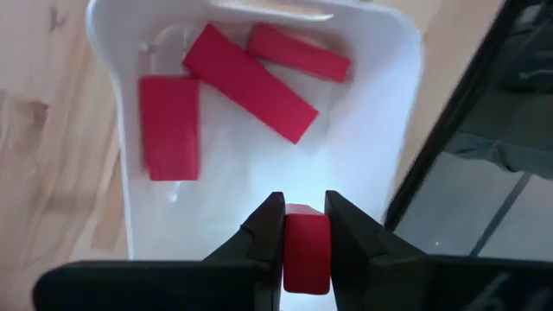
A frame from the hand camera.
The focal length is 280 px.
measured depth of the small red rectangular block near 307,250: 82 mm
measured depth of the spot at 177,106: 164 mm
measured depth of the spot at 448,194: 1327 mm
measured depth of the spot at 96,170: 189 mm
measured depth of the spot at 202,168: 202 mm
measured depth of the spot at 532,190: 1443 mm
